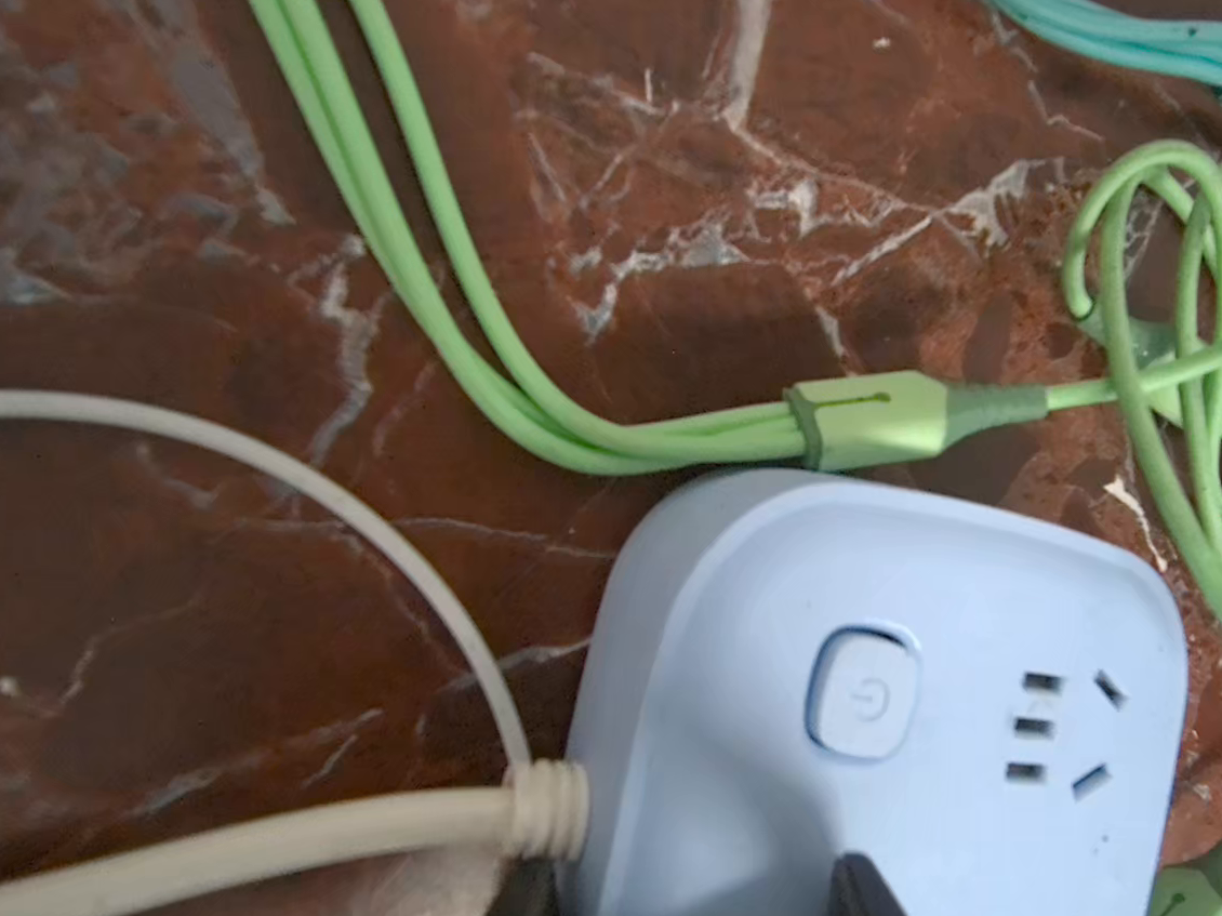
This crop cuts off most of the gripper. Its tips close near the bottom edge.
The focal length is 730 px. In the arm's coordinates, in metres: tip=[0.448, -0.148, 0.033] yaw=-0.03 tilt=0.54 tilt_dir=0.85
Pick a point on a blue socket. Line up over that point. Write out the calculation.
Blue socket: at (897, 693)
Going straight down, the gripper lands at: (688, 905)
Gap right in the image: about 0.026 m
Gap up in the image: about 0.025 m
Image right, in the arm's axes = (cos(yaw), sin(yaw)) = (cos(-0.03), sin(-0.03)) = (1.000, -0.030)
Image up, in the arm's axes = (-sin(yaw), cos(yaw)) = (0.030, 1.000)
Move = gap right * image right + gap up * image up = 0.026 * (1.000, -0.030) + 0.025 * (0.030, 1.000) = (0.027, 0.024) m
Target = tip + move = (0.448, -0.148) + (0.027, 0.024) = (0.475, -0.124) m
Length of the move = sqrt(0.027^2 + 0.024^2) = 0.036 m
Lined up before moving (within 0.02 m)? 0.036 >= 0.02, so no
